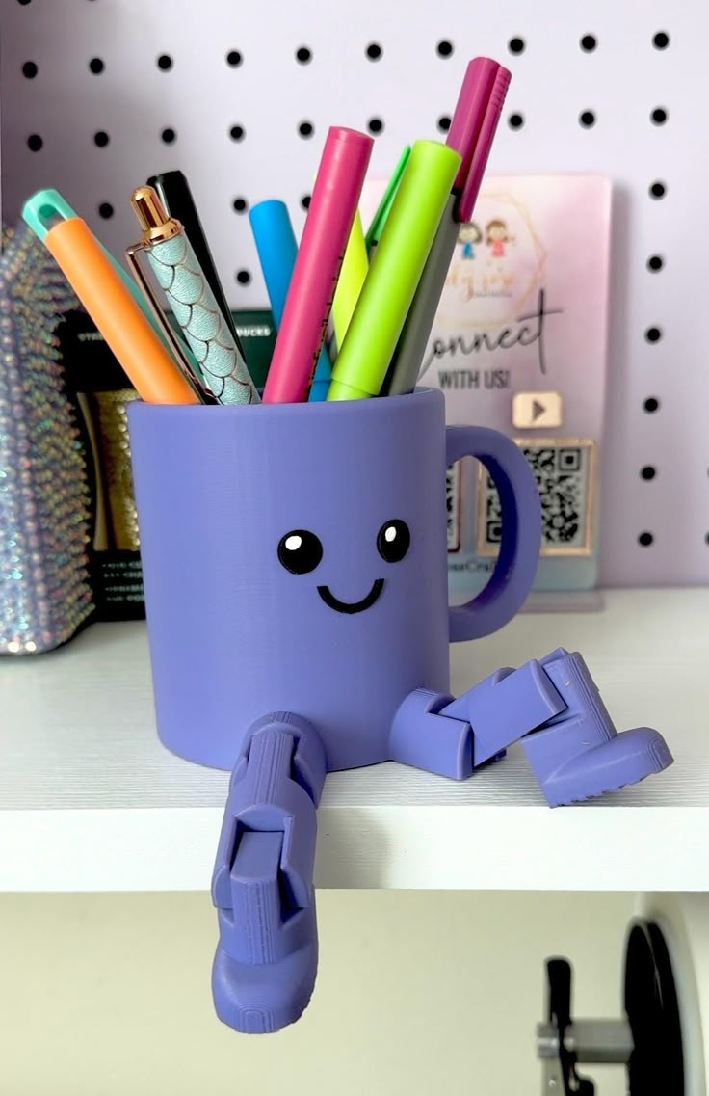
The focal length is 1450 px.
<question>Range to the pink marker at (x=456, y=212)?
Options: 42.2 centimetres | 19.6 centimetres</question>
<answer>42.2 centimetres</answer>
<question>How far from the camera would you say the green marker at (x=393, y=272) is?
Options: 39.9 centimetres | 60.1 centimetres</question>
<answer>39.9 centimetres</answer>
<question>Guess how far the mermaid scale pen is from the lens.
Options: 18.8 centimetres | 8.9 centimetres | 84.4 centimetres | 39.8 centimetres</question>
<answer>39.8 centimetres</answer>
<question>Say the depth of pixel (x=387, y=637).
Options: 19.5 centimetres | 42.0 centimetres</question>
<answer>42.0 centimetres</answer>
